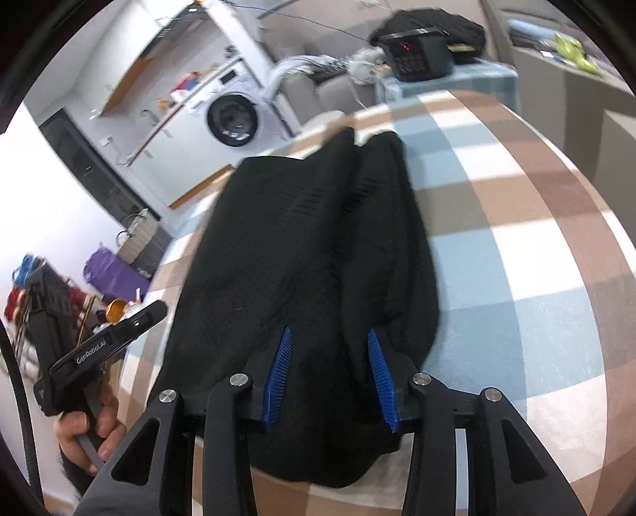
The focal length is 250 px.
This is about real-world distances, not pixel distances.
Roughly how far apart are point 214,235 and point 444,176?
241mm

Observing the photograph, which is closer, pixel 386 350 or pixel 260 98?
pixel 386 350

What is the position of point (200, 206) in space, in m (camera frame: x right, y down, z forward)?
(-0.277, -0.147, 0.465)

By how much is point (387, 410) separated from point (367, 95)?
5.520 feet

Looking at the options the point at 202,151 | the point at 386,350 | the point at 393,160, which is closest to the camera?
the point at 386,350

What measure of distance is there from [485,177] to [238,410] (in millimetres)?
257

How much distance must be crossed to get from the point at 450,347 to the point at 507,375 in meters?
0.041

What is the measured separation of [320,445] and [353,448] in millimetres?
18

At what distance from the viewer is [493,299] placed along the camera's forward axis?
0.127 metres

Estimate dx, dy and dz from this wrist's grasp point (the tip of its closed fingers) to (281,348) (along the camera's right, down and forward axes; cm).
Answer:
(-2.1, -0.3, -2.6)

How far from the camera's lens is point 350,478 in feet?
0.328

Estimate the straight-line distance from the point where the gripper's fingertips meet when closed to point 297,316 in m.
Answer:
0.031

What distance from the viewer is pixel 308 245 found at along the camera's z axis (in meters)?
0.174

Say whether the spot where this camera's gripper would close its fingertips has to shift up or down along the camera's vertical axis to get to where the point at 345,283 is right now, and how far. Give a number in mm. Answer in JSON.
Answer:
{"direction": "up", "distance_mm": 30}

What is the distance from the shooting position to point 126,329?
11.4cm

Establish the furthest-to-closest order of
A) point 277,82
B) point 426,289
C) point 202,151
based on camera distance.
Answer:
point 202,151 → point 277,82 → point 426,289

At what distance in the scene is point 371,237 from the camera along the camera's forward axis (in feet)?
0.558

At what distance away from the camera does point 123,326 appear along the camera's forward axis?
0.369ft

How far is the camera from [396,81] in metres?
0.752

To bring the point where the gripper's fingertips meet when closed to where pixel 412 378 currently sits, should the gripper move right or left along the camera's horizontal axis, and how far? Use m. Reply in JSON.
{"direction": "right", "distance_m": 0.029}

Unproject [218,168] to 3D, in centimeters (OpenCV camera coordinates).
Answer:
(-111.3, -107.8, 213.7)

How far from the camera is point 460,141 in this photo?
0.753ft

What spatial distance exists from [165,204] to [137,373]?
10.369ft

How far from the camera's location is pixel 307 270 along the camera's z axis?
0.164 meters

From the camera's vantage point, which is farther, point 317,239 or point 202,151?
point 202,151

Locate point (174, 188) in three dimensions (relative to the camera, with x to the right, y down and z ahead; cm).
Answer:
(-184.1, -103.2, 237.7)

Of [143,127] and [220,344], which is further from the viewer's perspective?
[143,127]
